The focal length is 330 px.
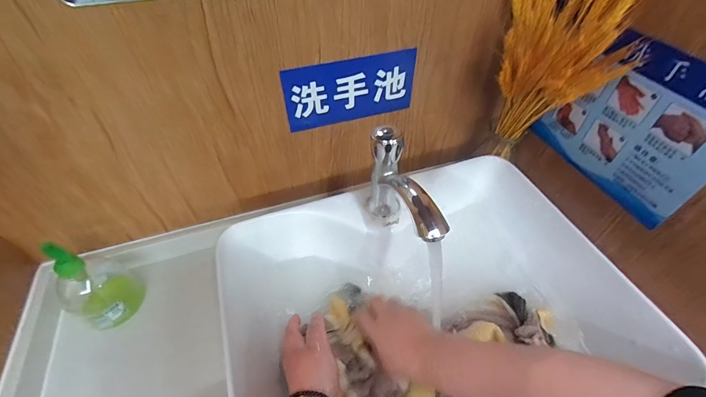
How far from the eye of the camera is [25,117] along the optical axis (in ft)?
1.21

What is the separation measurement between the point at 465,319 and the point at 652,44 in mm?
399

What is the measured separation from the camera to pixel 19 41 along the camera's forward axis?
0.32 m

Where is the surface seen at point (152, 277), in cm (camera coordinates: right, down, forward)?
(-32.1, 12.6, 52.6)

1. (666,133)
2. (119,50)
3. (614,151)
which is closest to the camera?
(119,50)

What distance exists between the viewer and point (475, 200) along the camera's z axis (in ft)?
1.80

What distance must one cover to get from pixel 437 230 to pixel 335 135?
0.27 m

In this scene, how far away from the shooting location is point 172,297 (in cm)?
51.1

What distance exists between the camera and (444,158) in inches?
26.29

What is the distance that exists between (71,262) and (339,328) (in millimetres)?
363

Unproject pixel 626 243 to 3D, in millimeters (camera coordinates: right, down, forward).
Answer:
(395, 64, 475)

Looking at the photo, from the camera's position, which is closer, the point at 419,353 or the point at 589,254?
the point at 419,353

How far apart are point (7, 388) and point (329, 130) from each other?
531mm

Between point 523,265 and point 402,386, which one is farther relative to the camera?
point 523,265

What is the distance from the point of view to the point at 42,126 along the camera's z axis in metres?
0.38

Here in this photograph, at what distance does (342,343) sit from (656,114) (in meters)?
0.48

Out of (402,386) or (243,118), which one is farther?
(243,118)

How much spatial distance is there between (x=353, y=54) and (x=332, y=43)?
0.110ft

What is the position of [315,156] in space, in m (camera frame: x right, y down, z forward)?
(-0.064, -0.070, 0.554)

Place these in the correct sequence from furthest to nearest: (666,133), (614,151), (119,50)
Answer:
1. (614,151)
2. (666,133)
3. (119,50)

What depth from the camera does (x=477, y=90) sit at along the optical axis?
1.841ft

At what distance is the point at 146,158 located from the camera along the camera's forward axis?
455mm

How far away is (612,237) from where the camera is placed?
0.49 m
